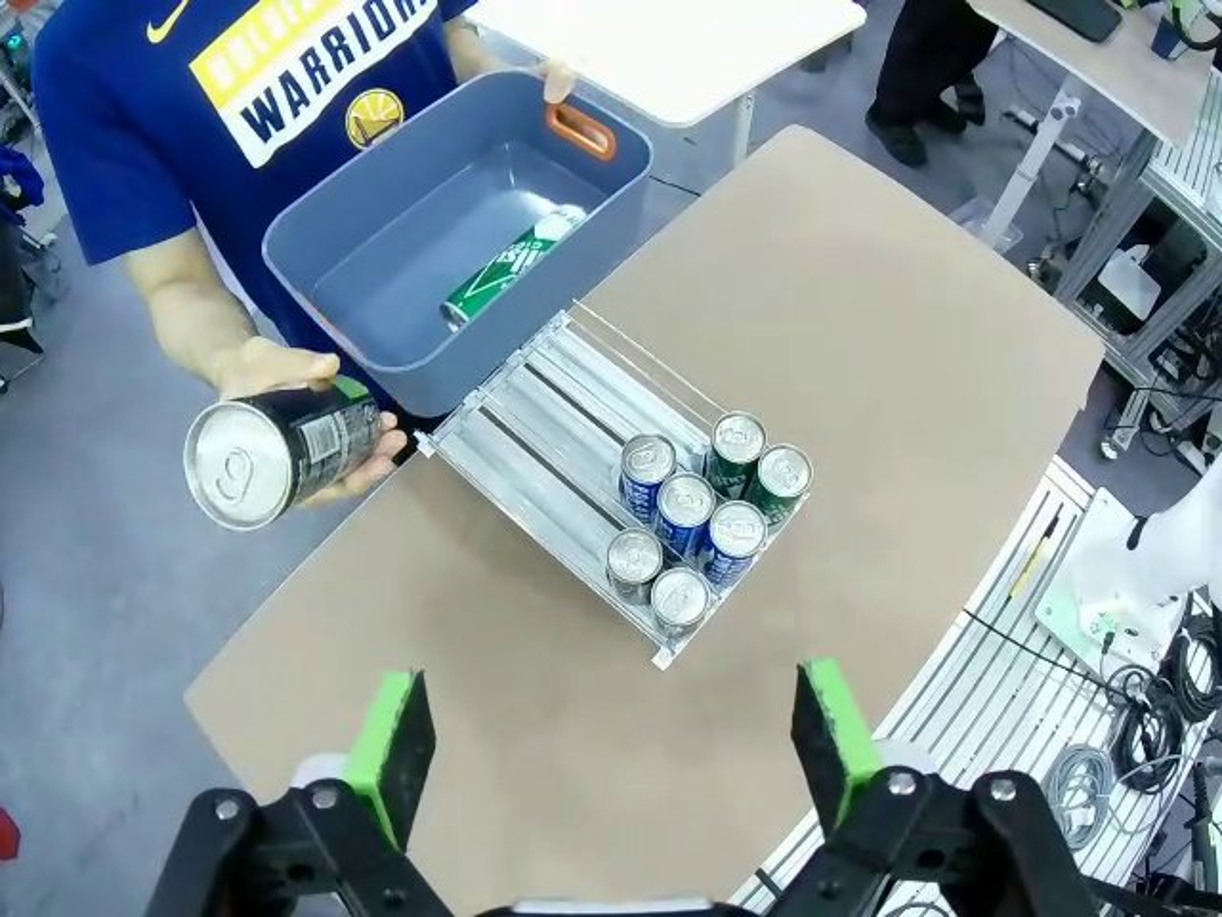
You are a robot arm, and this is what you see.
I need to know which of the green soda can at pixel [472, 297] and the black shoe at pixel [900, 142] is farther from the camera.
black shoe
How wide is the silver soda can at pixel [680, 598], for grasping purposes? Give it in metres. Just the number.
0.051
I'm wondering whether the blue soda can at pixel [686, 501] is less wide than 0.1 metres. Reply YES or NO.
YES
